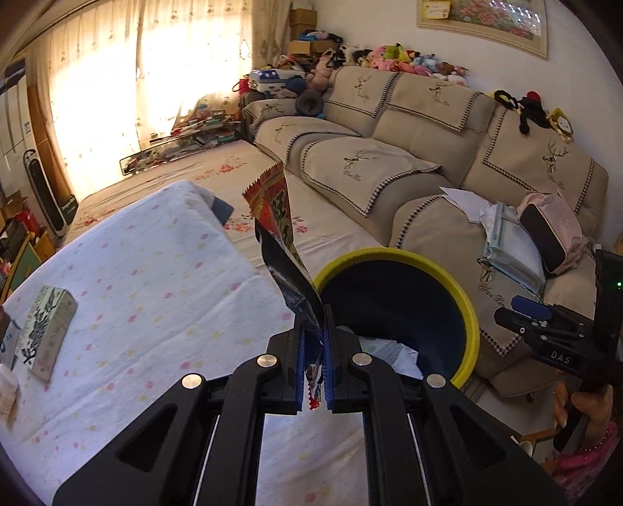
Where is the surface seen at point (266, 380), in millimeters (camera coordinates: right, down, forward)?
(-14, 39, 68)

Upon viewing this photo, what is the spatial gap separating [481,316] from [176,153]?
101.27 inches

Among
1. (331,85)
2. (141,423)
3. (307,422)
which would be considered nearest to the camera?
(141,423)

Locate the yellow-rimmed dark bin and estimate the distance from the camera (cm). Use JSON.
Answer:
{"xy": [463, 308], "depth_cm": 28.1}

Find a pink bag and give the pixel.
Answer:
(553, 230)

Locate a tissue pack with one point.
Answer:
(47, 331)

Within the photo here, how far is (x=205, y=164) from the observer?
1.743 meters

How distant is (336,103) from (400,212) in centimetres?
138.2

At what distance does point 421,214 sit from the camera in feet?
2.696

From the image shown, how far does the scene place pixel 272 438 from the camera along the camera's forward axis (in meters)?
0.137

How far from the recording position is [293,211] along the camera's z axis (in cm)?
124.8

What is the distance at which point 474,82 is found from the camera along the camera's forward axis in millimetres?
946

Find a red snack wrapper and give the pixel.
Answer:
[278, 230]

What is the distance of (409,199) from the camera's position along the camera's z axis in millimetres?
918

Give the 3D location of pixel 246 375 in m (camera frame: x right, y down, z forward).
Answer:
(-0.020, 0.037, 0.066)

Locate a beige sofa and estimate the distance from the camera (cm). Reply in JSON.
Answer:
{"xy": [389, 164], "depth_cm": 103.5}

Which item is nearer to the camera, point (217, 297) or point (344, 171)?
point (217, 297)

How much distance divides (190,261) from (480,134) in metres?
1.450

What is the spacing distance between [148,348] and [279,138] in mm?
1617

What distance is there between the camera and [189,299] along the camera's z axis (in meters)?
0.219

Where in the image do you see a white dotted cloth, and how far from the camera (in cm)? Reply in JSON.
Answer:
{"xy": [148, 296], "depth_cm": 21.7}

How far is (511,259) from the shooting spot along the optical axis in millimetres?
561

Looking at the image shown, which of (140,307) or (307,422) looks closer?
(307,422)
